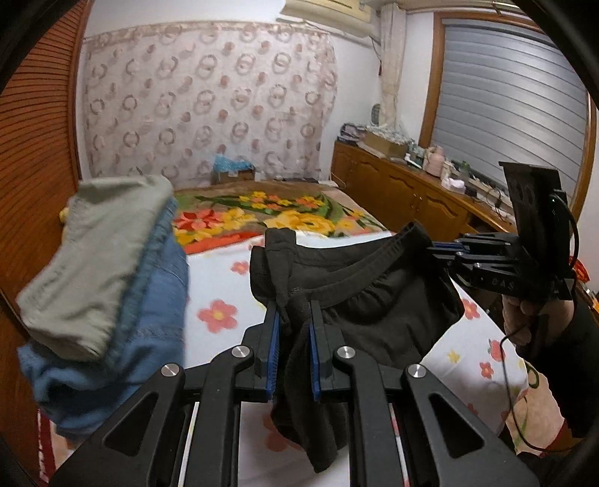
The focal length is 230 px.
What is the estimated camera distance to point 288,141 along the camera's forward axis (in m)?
1.852

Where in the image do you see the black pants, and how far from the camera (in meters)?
(375, 307), 0.151 meters

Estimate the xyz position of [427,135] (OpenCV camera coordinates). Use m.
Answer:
(1.105, -0.975, 1.522)

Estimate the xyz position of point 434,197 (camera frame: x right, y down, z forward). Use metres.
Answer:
(0.883, -0.347, 1.247)

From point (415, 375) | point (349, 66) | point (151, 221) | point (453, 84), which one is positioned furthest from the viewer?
point (349, 66)

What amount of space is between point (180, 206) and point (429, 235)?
57.94 inches

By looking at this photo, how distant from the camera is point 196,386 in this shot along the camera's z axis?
2.42 inches

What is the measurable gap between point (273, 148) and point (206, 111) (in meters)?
0.665

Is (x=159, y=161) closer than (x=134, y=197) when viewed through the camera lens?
No

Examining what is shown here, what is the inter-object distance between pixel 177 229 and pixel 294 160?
1389 millimetres

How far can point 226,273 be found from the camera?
0.334m

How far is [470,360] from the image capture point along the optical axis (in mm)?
245

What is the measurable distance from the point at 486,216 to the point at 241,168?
1.759m

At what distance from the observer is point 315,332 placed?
0.091 meters

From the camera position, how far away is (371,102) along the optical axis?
6.149ft

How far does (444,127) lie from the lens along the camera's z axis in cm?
138.4

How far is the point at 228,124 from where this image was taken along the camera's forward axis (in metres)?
1.617

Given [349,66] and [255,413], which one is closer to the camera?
[255,413]
